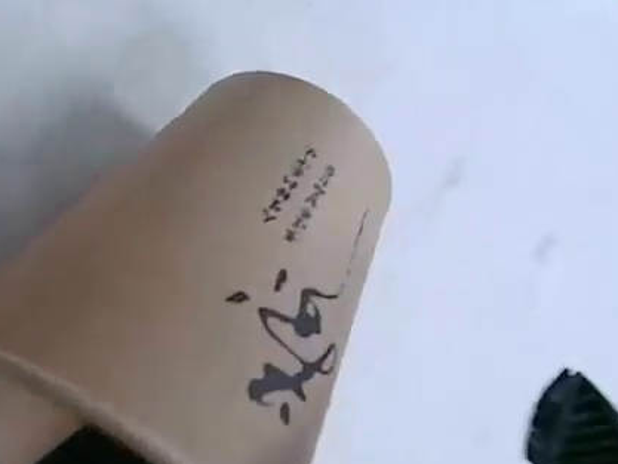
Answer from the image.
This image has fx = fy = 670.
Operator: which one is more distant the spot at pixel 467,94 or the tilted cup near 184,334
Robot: the spot at pixel 467,94
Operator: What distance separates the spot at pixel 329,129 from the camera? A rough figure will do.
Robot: roughly 5 inches
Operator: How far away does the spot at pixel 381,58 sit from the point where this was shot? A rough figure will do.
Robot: roughly 9 inches
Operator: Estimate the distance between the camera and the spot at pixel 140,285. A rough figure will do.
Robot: roughly 4 inches
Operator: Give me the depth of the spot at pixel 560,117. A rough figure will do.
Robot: roughly 12 inches
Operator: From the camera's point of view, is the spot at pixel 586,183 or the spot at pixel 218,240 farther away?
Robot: the spot at pixel 586,183
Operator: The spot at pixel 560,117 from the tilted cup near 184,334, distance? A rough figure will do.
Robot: roughly 10 inches
